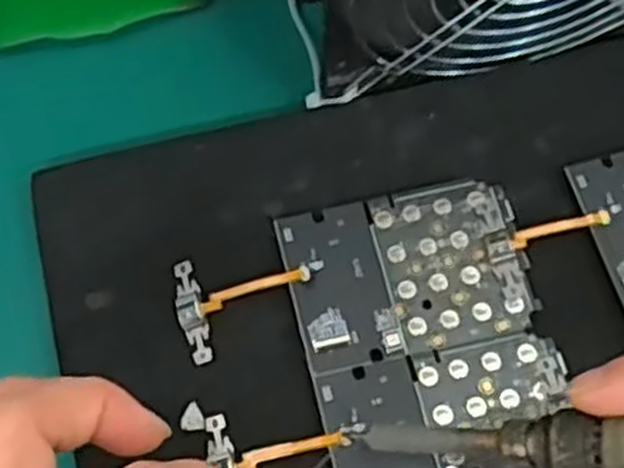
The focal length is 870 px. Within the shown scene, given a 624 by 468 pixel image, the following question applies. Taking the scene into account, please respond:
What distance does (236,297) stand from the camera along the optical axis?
0.293 m

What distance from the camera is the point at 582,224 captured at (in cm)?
30.7

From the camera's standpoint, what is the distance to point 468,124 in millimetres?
324

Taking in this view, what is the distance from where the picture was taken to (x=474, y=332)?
0.954ft

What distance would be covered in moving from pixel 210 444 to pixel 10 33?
6.70 inches

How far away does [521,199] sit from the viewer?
313 millimetres

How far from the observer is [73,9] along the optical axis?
1.045 ft

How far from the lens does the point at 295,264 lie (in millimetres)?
297

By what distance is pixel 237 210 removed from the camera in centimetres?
30.5

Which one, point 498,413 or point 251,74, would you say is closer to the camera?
point 498,413

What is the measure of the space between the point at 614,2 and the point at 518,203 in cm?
7.7

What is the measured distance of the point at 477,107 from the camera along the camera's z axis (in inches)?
12.88

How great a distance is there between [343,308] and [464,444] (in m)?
0.064

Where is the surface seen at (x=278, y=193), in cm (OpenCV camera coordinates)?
(-1.2, -1.4, 30.7)

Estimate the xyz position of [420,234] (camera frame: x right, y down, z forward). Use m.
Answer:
(0.037, 0.000, 0.302)

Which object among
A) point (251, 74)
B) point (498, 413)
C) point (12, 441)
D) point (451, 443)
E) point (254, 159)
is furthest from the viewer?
point (251, 74)

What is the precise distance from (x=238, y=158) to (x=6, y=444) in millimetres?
150

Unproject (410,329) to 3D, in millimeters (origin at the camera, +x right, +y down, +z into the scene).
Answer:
(33, 32, 291)

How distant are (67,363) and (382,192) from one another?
0.123 meters

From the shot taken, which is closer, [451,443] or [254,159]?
[451,443]

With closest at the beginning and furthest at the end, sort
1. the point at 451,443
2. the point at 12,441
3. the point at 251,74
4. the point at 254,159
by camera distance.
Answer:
the point at 12,441
the point at 451,443
the point at 254,159
the point at 251,74

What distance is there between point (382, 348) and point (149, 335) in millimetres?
77
